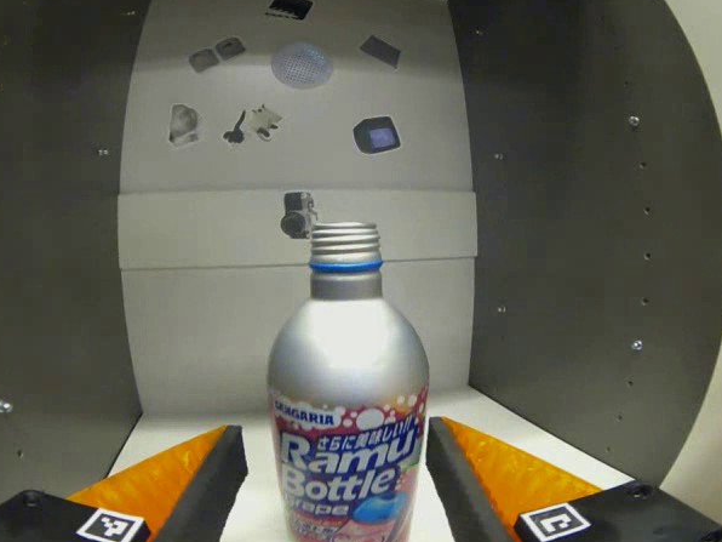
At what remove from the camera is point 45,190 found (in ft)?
0.59

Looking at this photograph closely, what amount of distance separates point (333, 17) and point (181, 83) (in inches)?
7.79

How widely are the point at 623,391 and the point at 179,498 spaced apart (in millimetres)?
274

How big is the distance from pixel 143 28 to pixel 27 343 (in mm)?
388

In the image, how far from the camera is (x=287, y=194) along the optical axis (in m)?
0.36

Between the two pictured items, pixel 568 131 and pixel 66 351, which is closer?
pixel 66 351

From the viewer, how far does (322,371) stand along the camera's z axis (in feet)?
0.42

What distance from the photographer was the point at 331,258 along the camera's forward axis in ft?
0.44

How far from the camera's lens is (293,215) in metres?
0.37

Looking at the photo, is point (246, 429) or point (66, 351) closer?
point (66, 351)

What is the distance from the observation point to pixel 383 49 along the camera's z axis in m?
0.38

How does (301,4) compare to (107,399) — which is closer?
(107,399)

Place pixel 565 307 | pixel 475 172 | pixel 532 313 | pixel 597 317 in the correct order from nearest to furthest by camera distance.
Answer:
pixel 597 317, pixel 565 307, pixel 532 313, pixel 475 172

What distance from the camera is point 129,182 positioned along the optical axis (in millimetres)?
319

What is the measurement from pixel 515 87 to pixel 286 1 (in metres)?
0.28

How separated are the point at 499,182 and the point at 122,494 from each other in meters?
0.40

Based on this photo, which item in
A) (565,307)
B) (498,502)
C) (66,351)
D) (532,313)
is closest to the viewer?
(498,502)

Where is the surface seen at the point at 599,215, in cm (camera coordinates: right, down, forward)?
(17.8, -4.4, 24.6)

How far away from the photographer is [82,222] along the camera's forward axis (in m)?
0.24

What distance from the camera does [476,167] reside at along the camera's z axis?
404 mm

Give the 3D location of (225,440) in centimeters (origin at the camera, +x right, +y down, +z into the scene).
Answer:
(-5.0, 7.4, 12.8)

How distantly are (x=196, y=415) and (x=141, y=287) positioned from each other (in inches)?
6.28

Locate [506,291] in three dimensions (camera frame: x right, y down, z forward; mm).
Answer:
(146, 24, 367)
